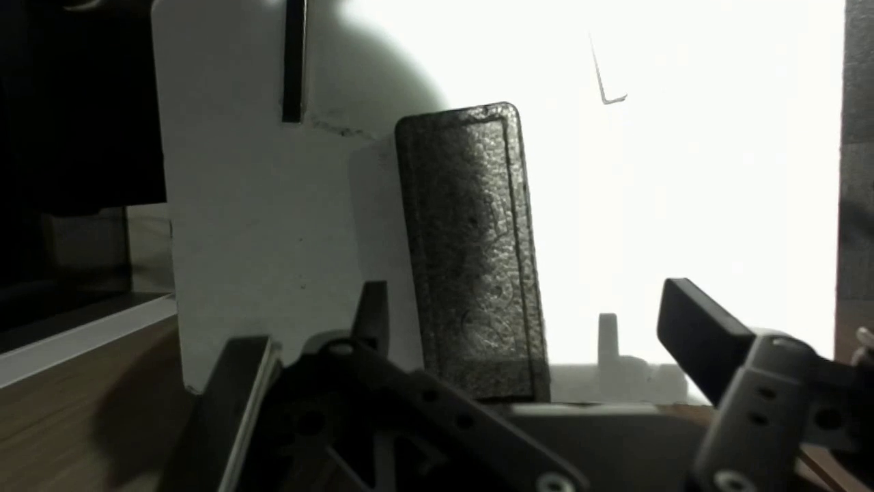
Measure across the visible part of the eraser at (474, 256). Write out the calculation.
Physical size ≈ 5.2 cm
Opposite edges: (411, 264), (534, 250)
Size in pixels = √((534 - 411)² + (264 - 250)²) = 124 px
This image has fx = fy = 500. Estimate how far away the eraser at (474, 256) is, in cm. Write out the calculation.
Depth = focal length · physical size / size in pixels = 500 · 5.2 / 124 = 21.0 cm
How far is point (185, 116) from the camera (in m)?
0.250
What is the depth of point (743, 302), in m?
0.207
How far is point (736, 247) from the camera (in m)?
0.206
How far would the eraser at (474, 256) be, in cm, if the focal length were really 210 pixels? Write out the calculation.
Depth = focal length · physical size / size in pixels = 210 · 5.2 / 124 = 8.8 cm
